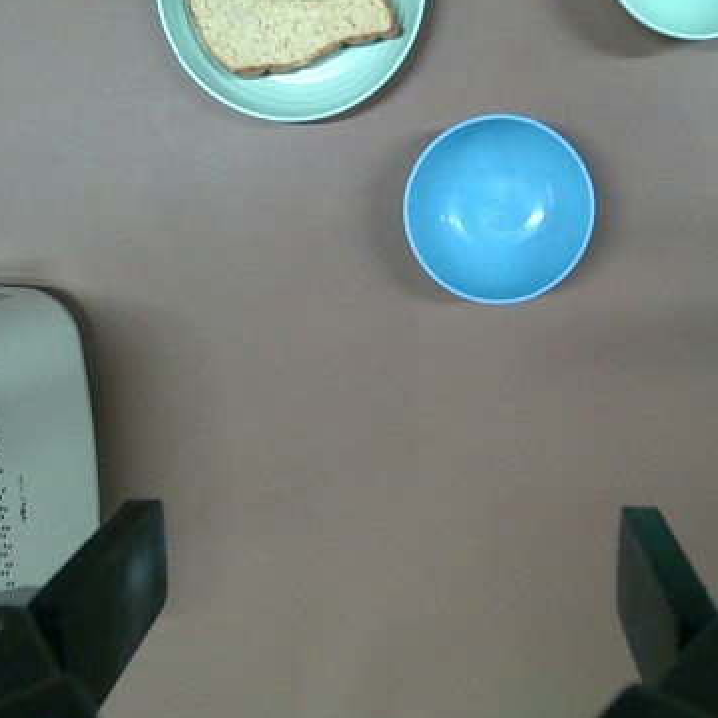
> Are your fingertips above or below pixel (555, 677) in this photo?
above
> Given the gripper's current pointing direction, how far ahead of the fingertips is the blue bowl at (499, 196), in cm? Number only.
43.2
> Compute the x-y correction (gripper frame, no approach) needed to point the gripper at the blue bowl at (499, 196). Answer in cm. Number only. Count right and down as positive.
[5.4, -7.0]
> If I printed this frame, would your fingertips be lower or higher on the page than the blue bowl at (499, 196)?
lower
